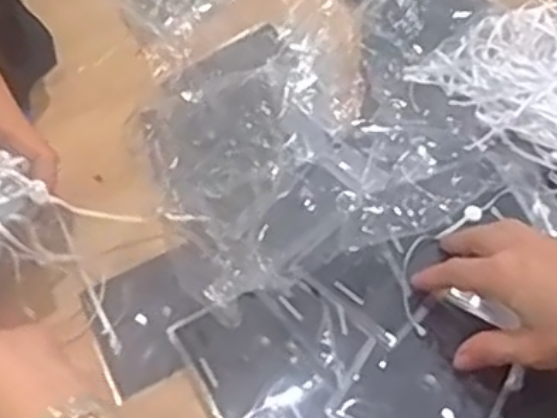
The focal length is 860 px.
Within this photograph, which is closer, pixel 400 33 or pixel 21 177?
pixel 21 177

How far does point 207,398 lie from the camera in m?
0.540

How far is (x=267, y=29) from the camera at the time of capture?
0.641 m

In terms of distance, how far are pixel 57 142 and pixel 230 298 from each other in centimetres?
18.5

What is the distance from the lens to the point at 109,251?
0.594m

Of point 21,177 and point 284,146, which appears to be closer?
point 21,177

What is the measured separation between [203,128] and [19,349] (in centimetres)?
22.9

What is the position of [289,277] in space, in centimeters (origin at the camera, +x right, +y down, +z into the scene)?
(0.8, 4.4, 55.8)

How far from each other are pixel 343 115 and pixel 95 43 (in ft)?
0.656

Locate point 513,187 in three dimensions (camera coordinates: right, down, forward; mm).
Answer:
(162, -15, 581)

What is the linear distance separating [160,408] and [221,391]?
1.53 inches

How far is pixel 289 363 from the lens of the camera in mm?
537

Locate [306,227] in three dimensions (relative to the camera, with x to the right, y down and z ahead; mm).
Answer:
(19, 12, 565)

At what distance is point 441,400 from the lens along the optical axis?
509 mm

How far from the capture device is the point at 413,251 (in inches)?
21.91

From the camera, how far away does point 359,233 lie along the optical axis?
1.823ft

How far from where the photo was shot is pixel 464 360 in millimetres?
507

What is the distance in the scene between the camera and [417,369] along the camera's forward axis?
0.520 metres

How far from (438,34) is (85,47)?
26.8cm

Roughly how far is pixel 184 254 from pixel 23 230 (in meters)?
0.106

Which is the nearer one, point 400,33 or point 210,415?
point 210,415
